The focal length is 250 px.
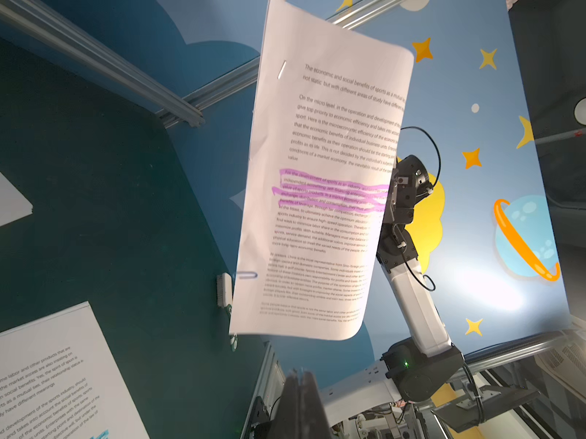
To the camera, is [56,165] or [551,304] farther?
[551,304]

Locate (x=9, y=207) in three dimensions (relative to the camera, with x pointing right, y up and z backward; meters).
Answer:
(-0.311, 0.013, -0.280)

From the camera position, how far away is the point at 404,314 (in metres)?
0.431

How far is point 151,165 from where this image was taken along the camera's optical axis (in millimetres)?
564

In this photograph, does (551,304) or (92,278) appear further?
(551,304)

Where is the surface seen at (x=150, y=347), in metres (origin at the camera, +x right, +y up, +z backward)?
(-0.221, -0.187, -0.374)

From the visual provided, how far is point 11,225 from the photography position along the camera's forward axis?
275mm

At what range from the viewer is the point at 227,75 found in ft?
2.231

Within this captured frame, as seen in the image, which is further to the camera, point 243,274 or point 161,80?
point 161,80

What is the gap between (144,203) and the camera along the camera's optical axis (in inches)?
19.40

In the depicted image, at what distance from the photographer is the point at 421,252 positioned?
73.1 centimetres

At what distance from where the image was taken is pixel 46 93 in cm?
38.5

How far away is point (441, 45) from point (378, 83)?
672mm

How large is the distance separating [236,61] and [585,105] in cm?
205.9

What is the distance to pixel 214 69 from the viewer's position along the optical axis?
647 millimetres

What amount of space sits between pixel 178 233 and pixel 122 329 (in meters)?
0.245

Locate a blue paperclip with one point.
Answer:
[245,275]

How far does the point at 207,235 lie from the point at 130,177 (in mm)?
244
